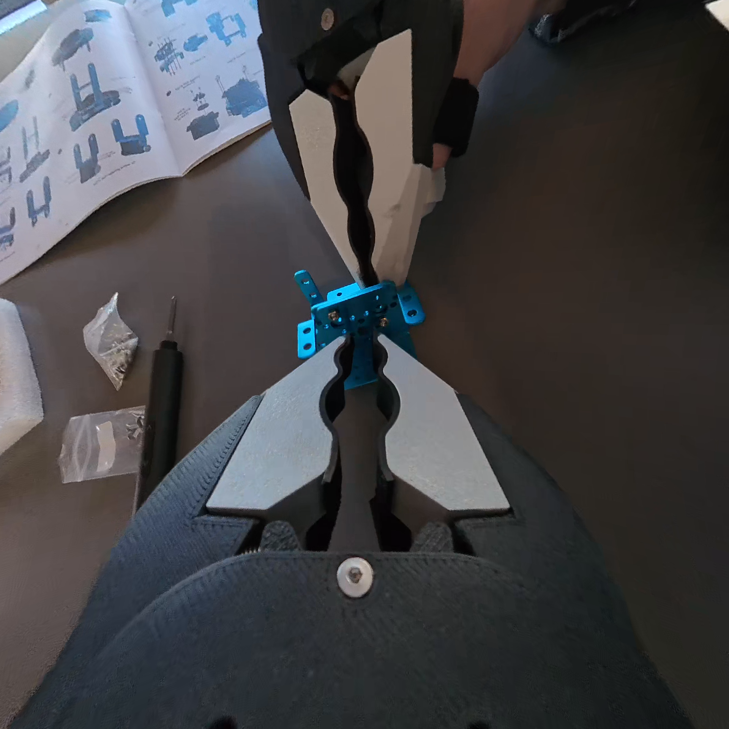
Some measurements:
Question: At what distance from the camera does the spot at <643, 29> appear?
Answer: 18.5 centimeters

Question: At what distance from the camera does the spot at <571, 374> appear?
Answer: 14.6 centimeters

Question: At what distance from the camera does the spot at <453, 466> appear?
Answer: 7.3 centimeters

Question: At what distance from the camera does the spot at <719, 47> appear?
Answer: 17.2 centimeters

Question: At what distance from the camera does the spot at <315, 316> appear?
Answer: 14.6 centimeters

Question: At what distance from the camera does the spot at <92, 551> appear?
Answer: 17.5 centimeters

